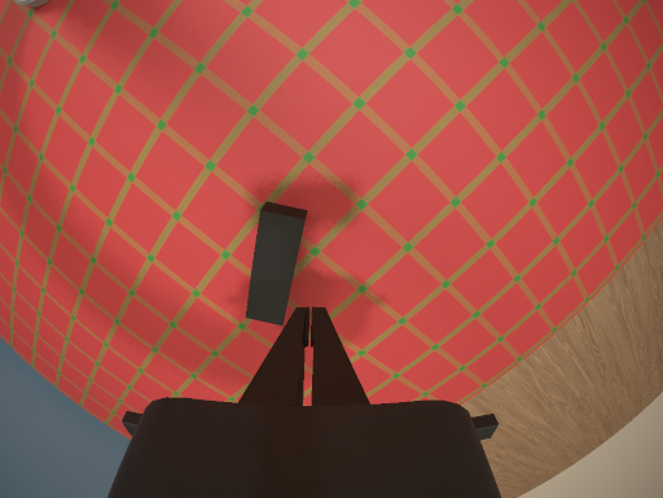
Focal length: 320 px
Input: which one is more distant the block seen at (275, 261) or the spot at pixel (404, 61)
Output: The block seen at (275, 261)
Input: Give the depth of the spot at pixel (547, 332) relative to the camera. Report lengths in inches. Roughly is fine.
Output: ~12 inches
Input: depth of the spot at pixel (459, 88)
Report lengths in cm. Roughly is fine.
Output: ~21 centimetres
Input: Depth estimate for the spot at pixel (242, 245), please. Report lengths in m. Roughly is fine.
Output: ~0.27 metres
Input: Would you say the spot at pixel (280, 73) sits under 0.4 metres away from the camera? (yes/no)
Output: Yes
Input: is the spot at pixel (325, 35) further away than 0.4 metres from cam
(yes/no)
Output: No
